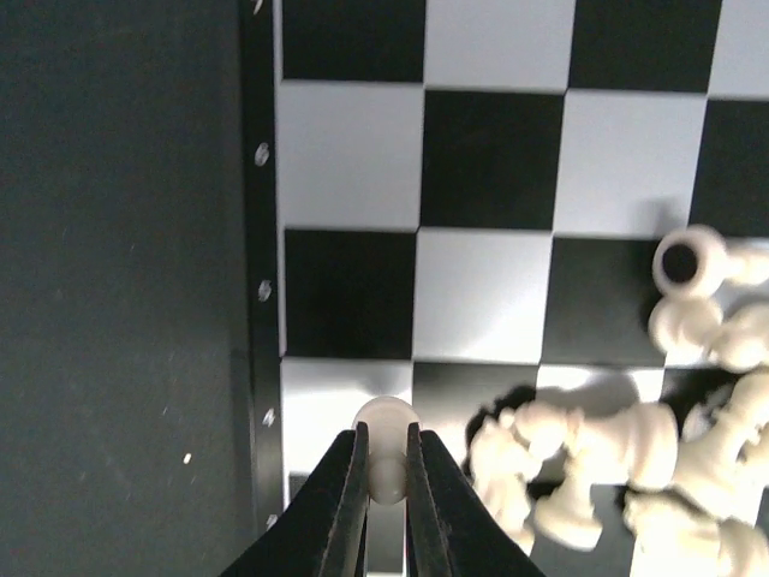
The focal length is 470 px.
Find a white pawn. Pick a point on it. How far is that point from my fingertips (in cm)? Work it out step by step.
Where the fingertips would meet: at (389, 454), depth ≈ 9.6 cm
White pawn: at (692, 261), depth ≈ 9.9 cm
Ahead = object depth − fingertip depth = 9.9 − 9.6 = 0.3 cm
Right of the fingertips ≈ 6.5 cm
Down from the fingertips ≈ -3.9 cm
Distance = √(ahead² + right² + down²) = √(0.3² + 6.5² + (-3.9)²) = 7.6 cm
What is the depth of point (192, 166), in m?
0.122
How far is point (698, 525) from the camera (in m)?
0.116
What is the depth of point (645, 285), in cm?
11.2
